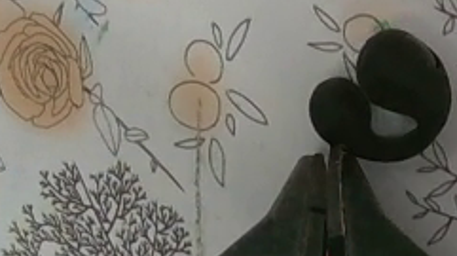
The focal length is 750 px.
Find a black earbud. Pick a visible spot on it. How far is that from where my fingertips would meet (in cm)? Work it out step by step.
Where the fingertips would meet: pixel (329, 172), depth ≈ 14.9 cm
Black earbud: pixel (401, 73), depth ≈ 14.0 cm
Ahead = object depth - fingertip depth = 14.0 - 14.9 = -0.9 cm
Right of the fingertips ≈ 1.3 cm
Down from the fingertips ≈ -2.0 cm
Straight-line distance = sqrt(ahead^2 + right^2 + down^2) = sqrt((-0.9)^2 + 1.3^2 + (-2.0)^2) = 2.5 cm
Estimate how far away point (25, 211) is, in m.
0.184
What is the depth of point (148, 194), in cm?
17.0
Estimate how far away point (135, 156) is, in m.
0.170
